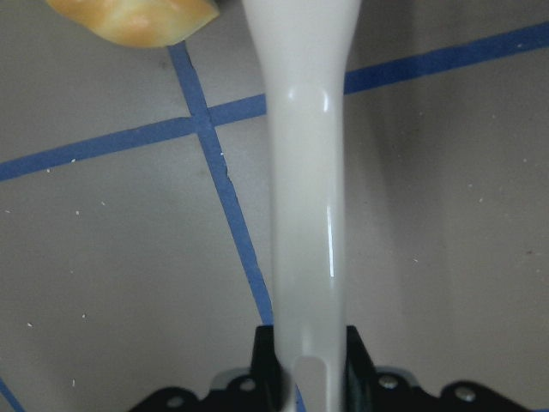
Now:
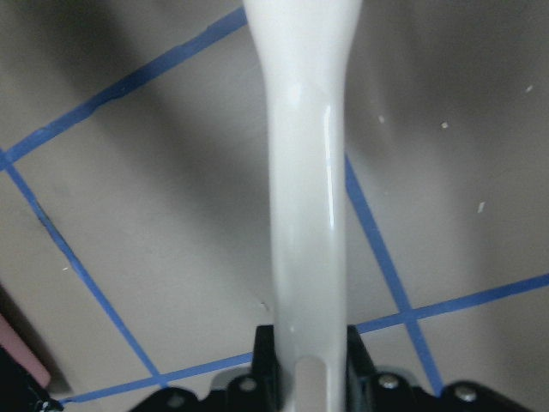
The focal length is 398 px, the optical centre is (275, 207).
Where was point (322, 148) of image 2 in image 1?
moved
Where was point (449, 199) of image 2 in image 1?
[48, 373]
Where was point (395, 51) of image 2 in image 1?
out of view
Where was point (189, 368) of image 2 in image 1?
out of view
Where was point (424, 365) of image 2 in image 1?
out of view
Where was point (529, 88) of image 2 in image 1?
[85, 315]
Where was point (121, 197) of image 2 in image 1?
out of view
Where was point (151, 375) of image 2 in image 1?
out of view
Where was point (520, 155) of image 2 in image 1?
[91, 356]
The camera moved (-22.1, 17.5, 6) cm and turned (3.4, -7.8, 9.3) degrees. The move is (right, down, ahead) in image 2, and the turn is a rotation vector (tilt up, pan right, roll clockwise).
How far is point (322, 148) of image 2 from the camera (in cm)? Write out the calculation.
Same point in image 1: it moved, so can't triangulate
Estimated depth ~ 11.6 cm
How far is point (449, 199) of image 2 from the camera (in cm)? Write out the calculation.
Same point in image 1: (48, 373)
Lens distortion: small
Without the rotation = (48, 373) rotated by (-3.4, 7.8, -9.3) degrees = (139, 420)
Parallax in x = 139 - 449 = -310 px
Pixels from centre = 139 - 275 = -136 px
Depth = (focal length * move right - pixels from centre * move ahead) / parallax = (398 * (-22.1) - (-136) * 6) / (-310) = (-8795.8 - (-816)) / (-310) = -7979.8 / (-310) = 25.7 cm
